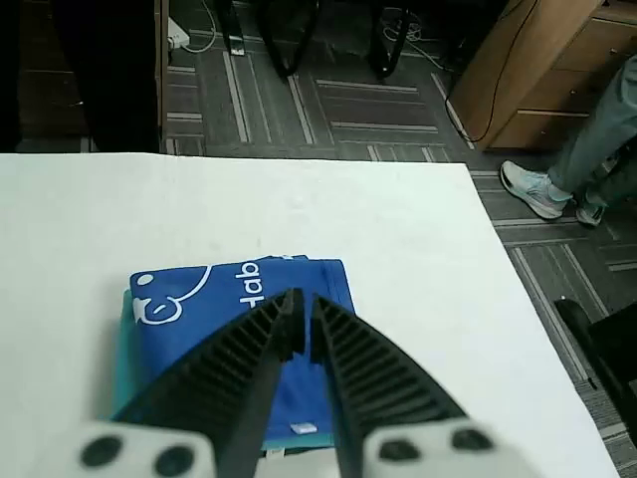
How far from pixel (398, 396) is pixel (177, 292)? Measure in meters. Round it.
0.28 m.
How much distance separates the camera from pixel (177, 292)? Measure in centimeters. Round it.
34 cm.
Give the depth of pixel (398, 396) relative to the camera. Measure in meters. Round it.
0.09 m.
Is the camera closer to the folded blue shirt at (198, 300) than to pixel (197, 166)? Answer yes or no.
Yes.
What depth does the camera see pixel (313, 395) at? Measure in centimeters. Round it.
31 cm.
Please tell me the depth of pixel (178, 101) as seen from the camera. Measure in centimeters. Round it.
135 cm.
